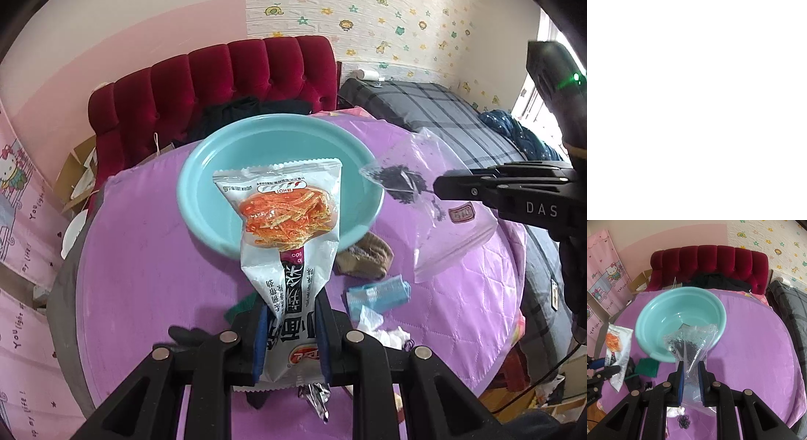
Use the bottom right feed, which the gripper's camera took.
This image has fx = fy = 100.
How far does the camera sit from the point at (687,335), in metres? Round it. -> Roughly 0.14 m.
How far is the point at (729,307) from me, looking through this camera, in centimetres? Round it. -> About 41 cm from the camera.
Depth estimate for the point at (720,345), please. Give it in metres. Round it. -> 0.32 m, roughly.
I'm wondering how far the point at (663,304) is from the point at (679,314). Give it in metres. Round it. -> Around 0.07 m, point to point.
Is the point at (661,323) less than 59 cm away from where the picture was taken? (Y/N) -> Y
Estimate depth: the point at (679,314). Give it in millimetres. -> Depth: 398 mm.
